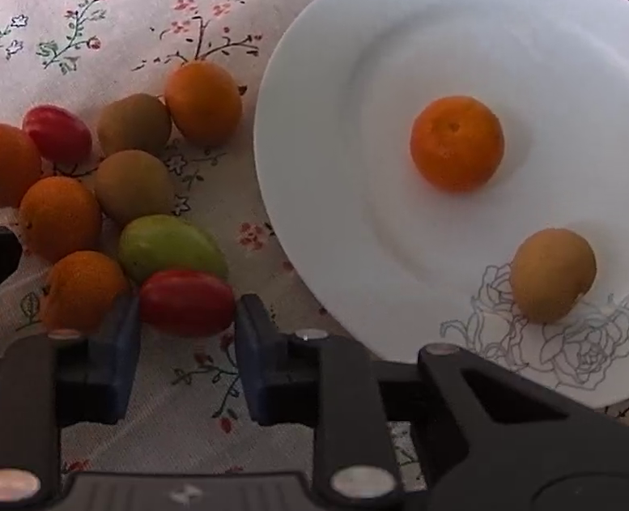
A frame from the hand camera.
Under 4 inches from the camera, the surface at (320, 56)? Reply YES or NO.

NO

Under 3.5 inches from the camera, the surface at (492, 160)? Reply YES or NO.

NO

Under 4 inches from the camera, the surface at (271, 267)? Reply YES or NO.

NO

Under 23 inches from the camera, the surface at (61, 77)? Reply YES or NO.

YES

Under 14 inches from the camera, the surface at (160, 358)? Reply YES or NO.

YES

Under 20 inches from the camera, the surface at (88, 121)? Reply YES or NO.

YES

